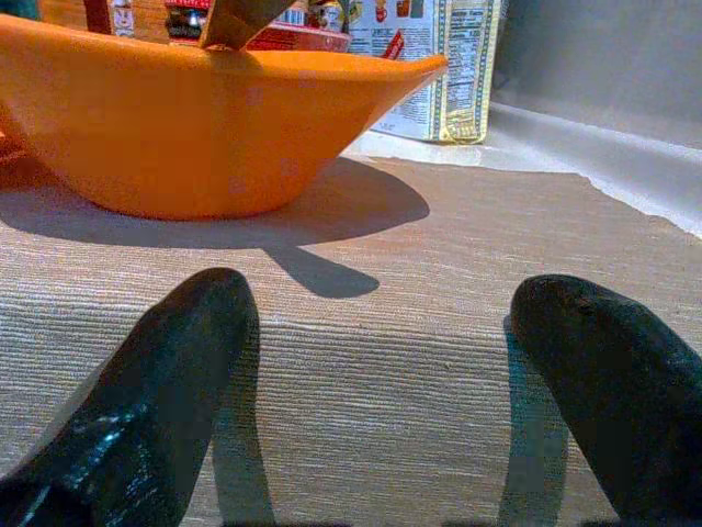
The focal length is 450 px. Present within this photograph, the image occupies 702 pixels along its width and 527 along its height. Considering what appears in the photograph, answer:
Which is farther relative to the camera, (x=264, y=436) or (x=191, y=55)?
(x=264, y=436)

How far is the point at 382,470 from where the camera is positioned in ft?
0.402

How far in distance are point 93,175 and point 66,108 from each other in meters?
0.030

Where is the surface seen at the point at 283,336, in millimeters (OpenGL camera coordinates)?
(-16, -18, -106)

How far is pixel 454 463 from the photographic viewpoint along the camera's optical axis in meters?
0.121

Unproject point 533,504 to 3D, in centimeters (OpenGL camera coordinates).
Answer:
(5.3, -7.0, -12.7)

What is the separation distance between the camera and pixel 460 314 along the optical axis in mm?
116

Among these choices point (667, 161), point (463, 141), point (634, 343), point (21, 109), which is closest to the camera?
point (634, 343)

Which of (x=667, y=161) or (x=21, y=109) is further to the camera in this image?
(x=667, y=161)

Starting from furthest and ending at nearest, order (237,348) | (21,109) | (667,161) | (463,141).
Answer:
(463,141) → (667,161) → (21,109) → (237,348)

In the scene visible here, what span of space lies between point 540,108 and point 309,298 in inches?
16.85

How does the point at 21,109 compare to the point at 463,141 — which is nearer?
the point at 21,109

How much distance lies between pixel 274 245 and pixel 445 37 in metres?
0.322

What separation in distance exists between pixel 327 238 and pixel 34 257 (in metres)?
0.089

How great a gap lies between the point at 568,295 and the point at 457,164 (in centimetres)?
27.5

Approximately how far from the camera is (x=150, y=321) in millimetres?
70

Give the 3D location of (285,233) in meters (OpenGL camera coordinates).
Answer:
(-0.024, 0.009, -0.160)

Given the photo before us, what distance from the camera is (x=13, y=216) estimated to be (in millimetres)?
148

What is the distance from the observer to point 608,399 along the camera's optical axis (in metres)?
0.072

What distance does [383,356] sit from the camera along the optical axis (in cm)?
10.7

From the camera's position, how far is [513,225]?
0.196 metres

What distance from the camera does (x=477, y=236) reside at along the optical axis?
177mm

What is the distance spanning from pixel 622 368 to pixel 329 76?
91 millimetres
